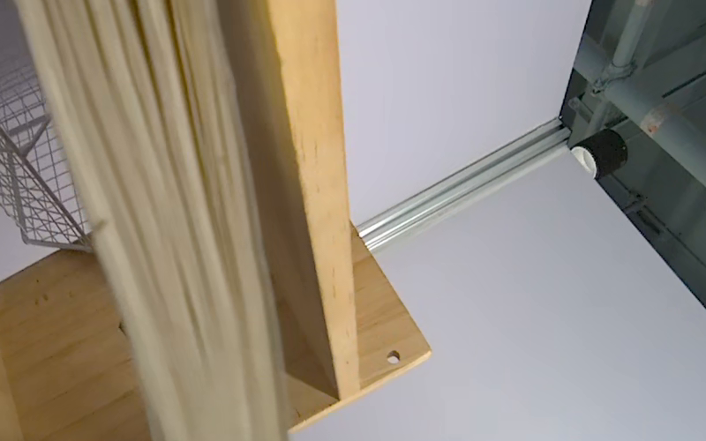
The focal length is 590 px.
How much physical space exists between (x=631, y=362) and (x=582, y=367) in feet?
0.191

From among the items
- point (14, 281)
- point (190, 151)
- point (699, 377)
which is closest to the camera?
point (190, 151)

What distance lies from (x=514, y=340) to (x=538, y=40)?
0.360 metres

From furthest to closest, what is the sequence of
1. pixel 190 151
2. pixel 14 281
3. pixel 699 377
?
pixel 699 377 → pixel 14 281 → pixel 190 151

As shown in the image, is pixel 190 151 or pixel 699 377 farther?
pixel 699 377

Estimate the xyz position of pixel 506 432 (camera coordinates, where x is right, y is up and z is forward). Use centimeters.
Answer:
(19.1, -25.9, 80.1)

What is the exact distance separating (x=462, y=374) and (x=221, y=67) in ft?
2.641

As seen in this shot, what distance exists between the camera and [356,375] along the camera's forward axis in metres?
0.340

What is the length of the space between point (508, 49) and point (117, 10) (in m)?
0.791

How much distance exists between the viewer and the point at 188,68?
8.0 cm

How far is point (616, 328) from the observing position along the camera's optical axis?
0.866 meters

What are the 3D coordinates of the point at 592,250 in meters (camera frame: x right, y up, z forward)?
(0.319, -0.047, 0.924)

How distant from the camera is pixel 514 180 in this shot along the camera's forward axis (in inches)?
38.72

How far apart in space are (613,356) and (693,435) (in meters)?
0.117

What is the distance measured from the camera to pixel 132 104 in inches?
2.98

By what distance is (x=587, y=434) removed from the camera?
799 mm

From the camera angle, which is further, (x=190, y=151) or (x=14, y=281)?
(x=14, y=281)

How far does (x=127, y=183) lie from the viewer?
0.074 meters

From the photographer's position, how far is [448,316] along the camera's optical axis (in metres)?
0.880

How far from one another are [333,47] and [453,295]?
78.0 cm

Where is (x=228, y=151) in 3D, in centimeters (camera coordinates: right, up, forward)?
(-1.7, 0.8, 7.9)

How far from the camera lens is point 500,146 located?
98.0 centimetres
